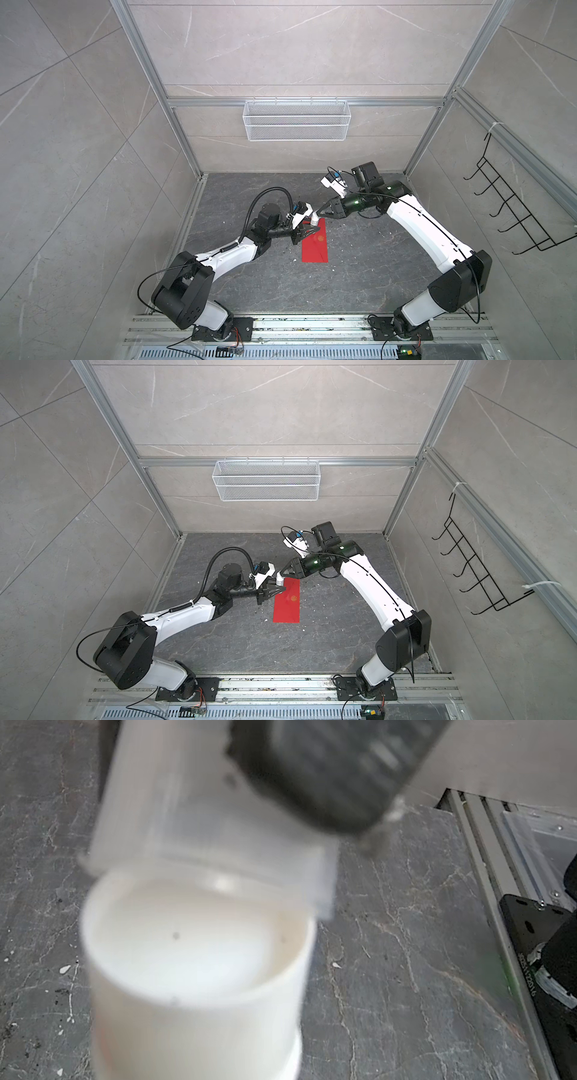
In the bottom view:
Q1. What's the depth to the spot at (66, 980)? Round it. Tell me briefly.
A1. It's roughly 32cm from the lens.

Q2. For this image, determine the depth of the spot at (417, 845). Round it. Tell me briefly.
A2. It's 57cm away.

Q3. What's the distance from my viewpoint to the spot at (572, 1025)? Round it. Tell me briefly.
A3. Somewhere near 42cm.

